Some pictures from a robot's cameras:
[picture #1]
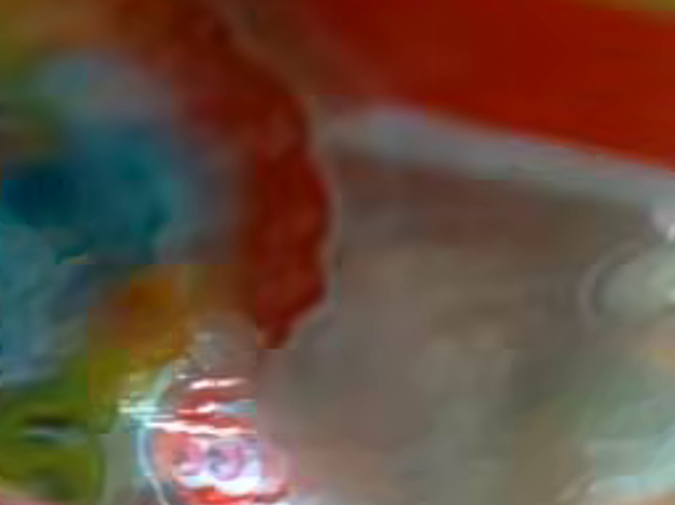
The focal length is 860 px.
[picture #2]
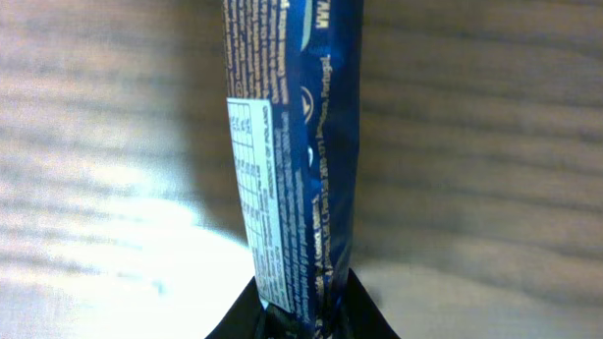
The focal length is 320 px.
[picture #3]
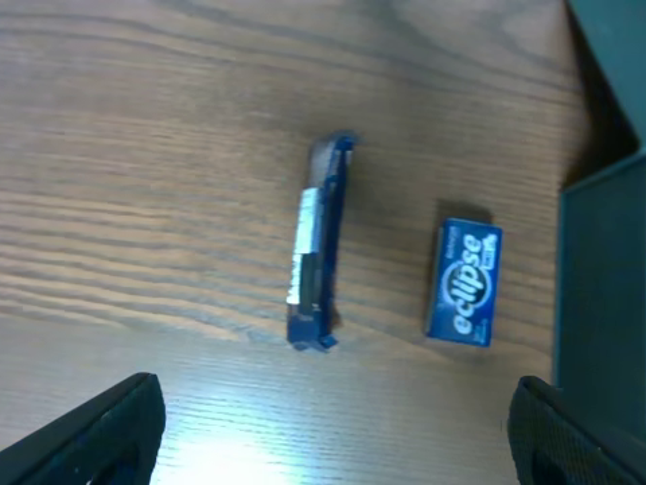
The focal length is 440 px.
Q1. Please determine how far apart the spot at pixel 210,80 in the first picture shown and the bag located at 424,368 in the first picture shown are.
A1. About 1.2 inches.

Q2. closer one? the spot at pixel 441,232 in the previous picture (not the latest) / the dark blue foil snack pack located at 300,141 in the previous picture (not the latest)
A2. The dark blue foil snack pack located at 300,141 in the previous picture (not the latest).

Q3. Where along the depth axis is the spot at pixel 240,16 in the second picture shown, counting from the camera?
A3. 2.0 inches from the camera.

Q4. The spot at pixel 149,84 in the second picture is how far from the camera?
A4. Roughly 3.2 inches.

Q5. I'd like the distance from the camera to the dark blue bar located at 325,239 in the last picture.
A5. 10.7 inches, roughly.

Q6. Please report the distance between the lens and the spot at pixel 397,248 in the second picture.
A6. Looks like 4.0 inches.

